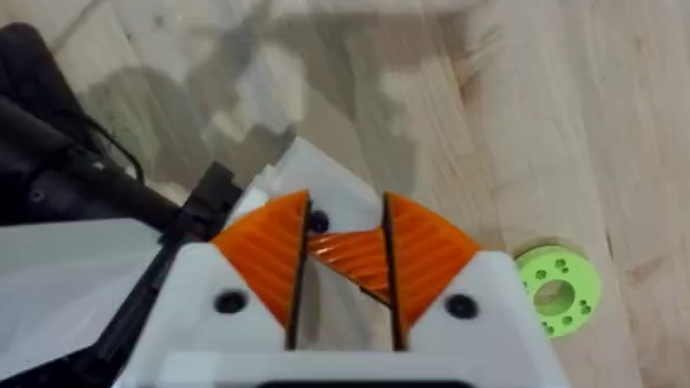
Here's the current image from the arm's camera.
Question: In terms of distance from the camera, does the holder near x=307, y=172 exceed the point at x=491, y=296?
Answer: yes

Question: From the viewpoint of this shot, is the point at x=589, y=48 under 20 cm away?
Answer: no

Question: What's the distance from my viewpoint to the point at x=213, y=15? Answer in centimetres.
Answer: Roughly 33.3 cm from the viewpoint.

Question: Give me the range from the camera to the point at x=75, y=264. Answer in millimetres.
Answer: 154 mm or so.

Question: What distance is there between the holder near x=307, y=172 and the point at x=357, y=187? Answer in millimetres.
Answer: It comes to 24 mm.

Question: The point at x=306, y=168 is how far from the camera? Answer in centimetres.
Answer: About 19.5 cm from the camera.

